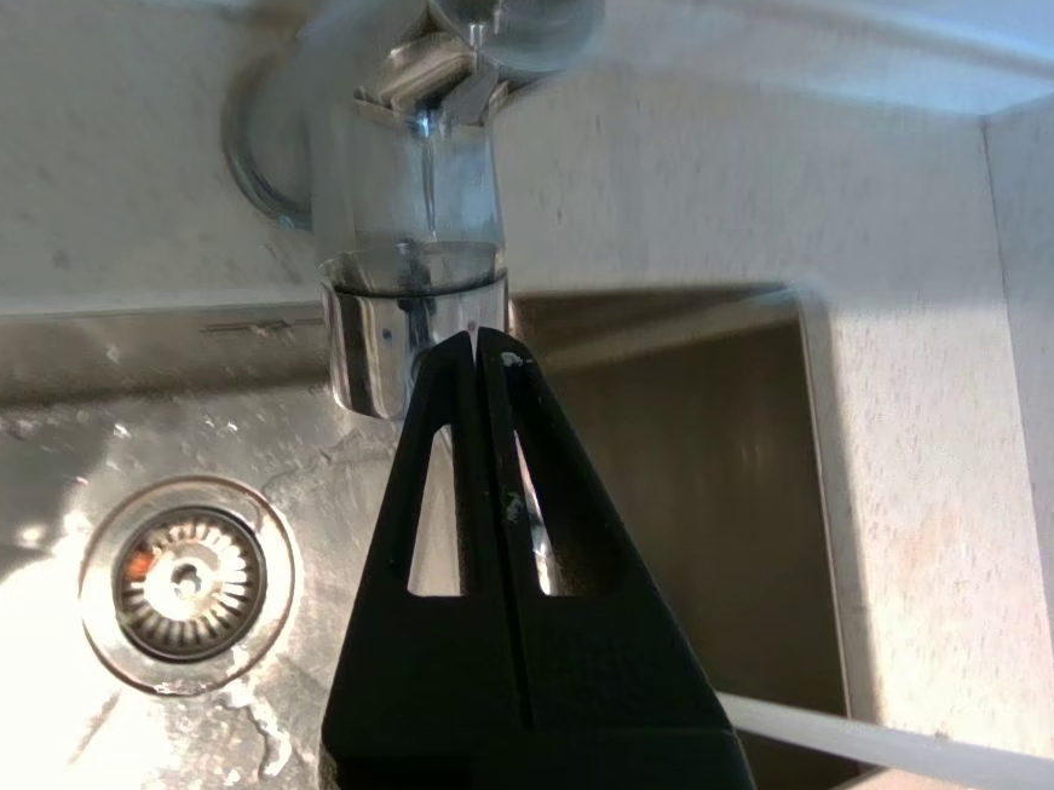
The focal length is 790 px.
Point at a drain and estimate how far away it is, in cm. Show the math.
Pixel: (188, 561)
Opposite edges: (186, 477), (186, 695)
Apparent size = 695 - 477 = 218 px
Actual size ≈ 11.7 cm
Depth = focal length × actual size / apparent size = 790 × 11.7 / 218 = 42.4 cm
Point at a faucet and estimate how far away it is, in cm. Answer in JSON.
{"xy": [456, 17], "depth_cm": 13.1}
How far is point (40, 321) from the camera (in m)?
0.211
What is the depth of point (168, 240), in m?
0.224
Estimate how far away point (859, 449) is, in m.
0.356
